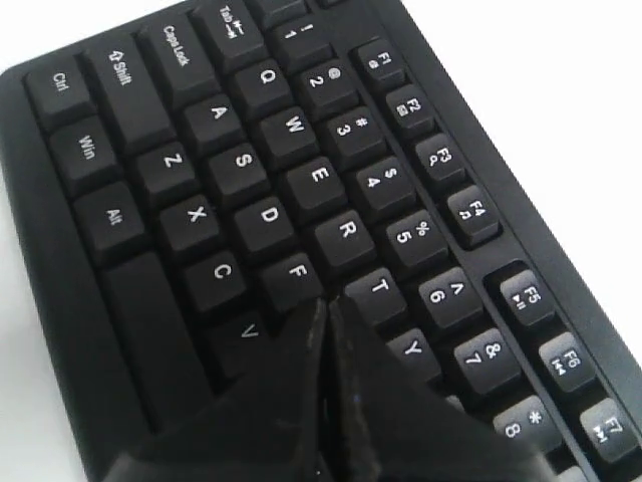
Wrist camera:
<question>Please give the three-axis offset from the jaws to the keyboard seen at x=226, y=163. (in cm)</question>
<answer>2.9 left / 3.8 up / 4.4 forward</answer>
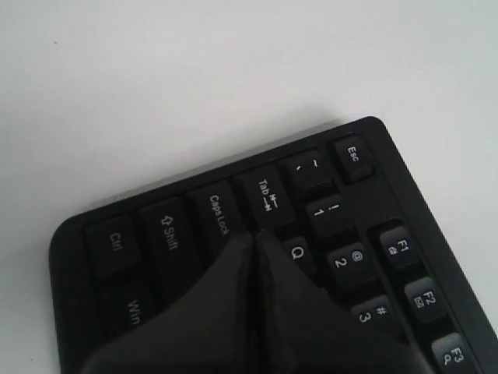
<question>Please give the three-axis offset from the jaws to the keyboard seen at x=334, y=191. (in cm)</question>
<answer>3.2 right / 1.5 up / 3.3 forward</answer>
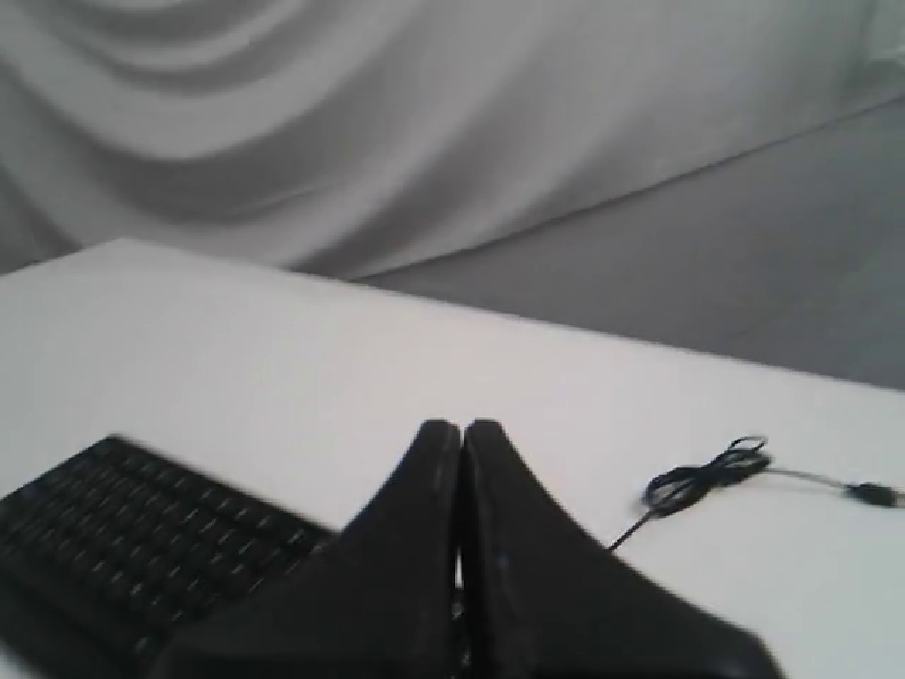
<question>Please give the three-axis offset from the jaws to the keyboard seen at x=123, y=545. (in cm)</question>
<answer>20.0 left / 21.2 down / 25.6 forward</answer>
